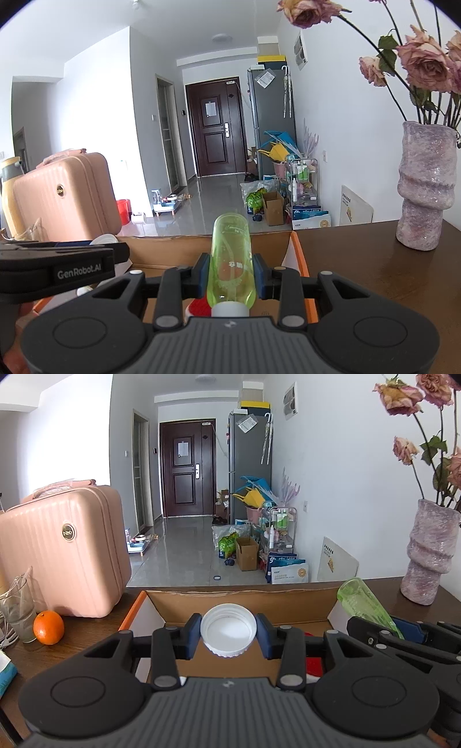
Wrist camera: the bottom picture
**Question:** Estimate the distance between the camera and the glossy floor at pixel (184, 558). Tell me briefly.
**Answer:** Roughly 2.59 m.

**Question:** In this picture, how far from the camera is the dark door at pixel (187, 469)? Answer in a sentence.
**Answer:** I'd say 4.13 m.

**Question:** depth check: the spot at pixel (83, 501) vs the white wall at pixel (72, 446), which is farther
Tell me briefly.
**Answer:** The white wall at pixel (72, 446), by depth.

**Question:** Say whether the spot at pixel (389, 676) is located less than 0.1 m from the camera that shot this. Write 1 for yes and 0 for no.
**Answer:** 1

